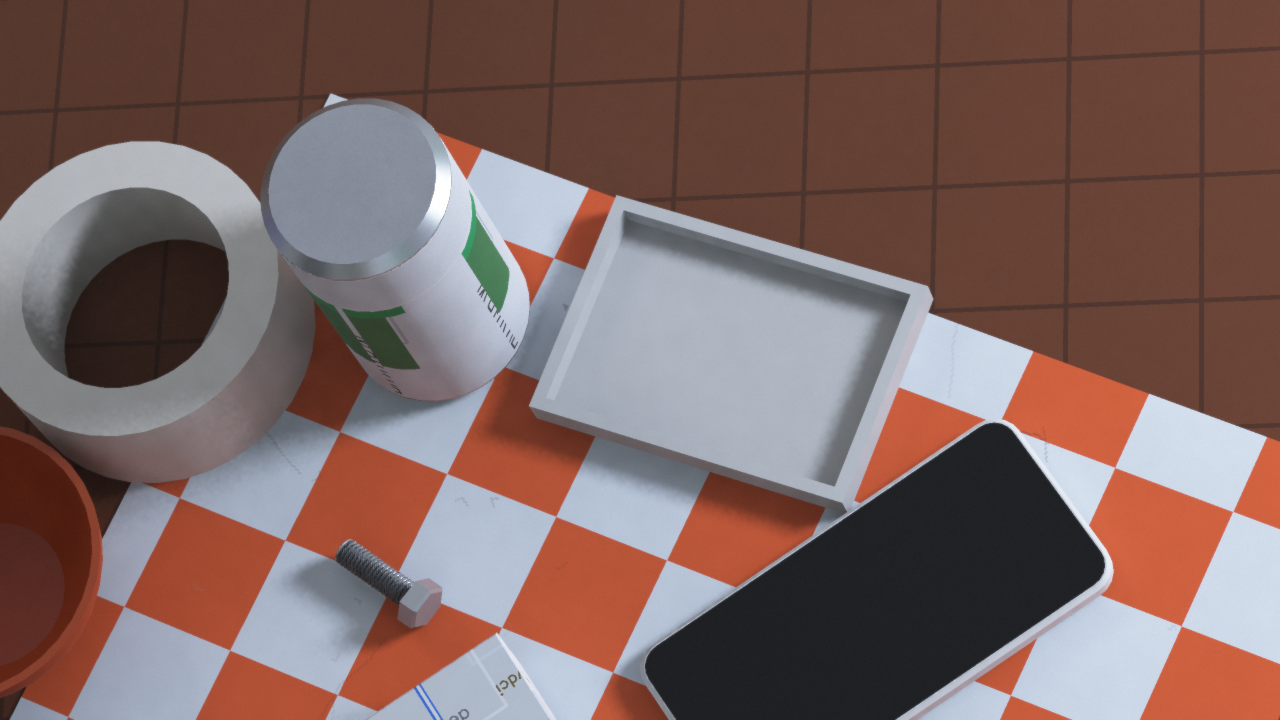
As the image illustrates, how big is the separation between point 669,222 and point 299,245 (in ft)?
0.515

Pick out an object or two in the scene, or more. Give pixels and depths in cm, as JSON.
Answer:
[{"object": "can", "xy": [395, 249], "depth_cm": 168.5}]

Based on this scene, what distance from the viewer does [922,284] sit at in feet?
5.822

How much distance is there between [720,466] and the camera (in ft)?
5.752

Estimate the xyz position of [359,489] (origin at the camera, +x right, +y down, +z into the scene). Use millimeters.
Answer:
(-99, 46, 1791)

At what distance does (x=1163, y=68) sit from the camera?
1785mm

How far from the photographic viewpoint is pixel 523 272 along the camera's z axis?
1808mm

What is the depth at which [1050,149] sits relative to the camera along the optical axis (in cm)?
178.3

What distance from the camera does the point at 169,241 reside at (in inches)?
72.58

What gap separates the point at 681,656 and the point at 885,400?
0.371 feet

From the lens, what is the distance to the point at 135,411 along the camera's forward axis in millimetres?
1767

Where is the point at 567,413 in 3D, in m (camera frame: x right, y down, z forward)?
(-0.025, 0.019, 1.771)

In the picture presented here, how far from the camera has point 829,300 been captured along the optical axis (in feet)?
5.825

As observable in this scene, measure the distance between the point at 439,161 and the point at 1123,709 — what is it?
0.960 ft

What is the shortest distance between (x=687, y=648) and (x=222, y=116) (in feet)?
0.920
